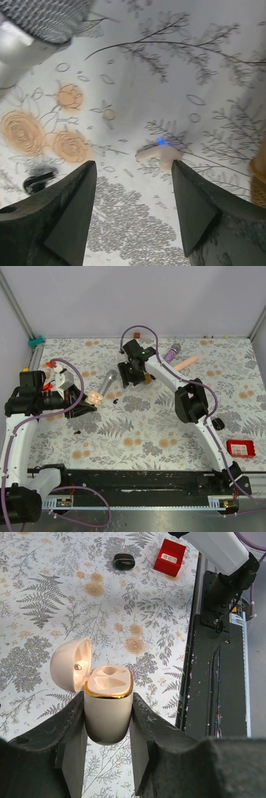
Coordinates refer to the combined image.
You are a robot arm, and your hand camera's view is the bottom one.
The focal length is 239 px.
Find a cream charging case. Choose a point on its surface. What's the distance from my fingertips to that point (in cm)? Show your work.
Where the fingertips would meet: pixel (108, 697), depth ≈ 14.9 cm
Cream charging case: pixel (108, 715), depth ≈ 10.7 cm
Ahead = object depth - fingertip depth = 10.7 - 14.9 = -4.2 cm
Right of the fingertips ≈ 0.1 cm
Down from the fingertips ≈ 0.3 cm
Distance = √(ahead² + right² + down²) = √((-4.2)² + 0.1² + 0.3²) = 4.2 cm
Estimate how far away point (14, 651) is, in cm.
44.1
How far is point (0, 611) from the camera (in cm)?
47.9
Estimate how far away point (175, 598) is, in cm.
58.8
